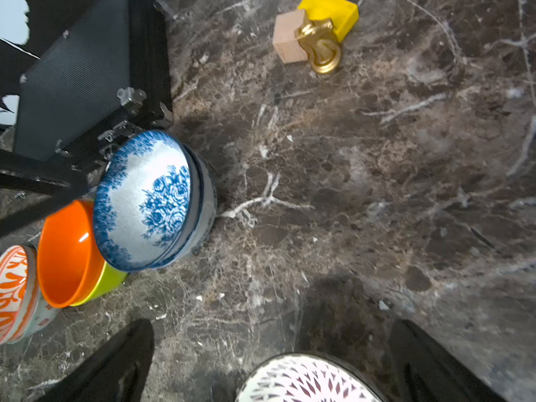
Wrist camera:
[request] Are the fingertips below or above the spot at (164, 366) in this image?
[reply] Above
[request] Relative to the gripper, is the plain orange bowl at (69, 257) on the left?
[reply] Yes
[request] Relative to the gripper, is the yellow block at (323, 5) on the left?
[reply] No
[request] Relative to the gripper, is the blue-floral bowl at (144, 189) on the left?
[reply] Yes
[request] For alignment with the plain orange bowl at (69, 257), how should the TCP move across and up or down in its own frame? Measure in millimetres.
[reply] Left by 245 millimeters and down by 114 millimeters
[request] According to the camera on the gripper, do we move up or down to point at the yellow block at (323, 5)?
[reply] Up
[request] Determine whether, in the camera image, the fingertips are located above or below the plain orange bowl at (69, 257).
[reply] Below
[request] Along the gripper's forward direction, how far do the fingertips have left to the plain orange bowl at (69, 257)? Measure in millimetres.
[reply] About 169 millimeters
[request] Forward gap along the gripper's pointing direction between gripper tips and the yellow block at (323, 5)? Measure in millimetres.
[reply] About 227 millimeters
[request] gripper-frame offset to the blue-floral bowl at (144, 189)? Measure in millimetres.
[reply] Left by 133 millimeters, down by 27 millimeters and forward by 168 millimeters
